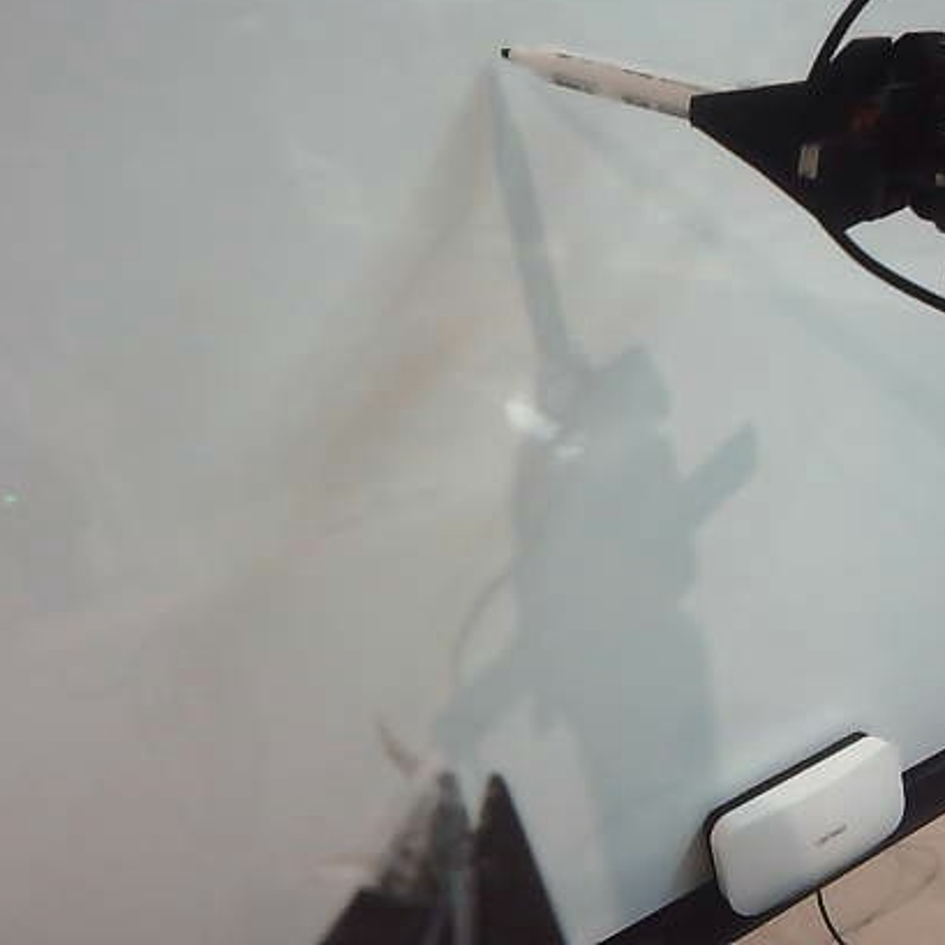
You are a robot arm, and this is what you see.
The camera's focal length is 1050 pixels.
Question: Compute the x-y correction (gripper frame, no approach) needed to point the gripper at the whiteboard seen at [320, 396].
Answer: left: 0.103 meters; down: 0.145 meters

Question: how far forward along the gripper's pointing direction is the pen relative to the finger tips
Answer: 0.372 meters

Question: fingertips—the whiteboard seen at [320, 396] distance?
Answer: 0.382 meters

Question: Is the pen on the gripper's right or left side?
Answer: right

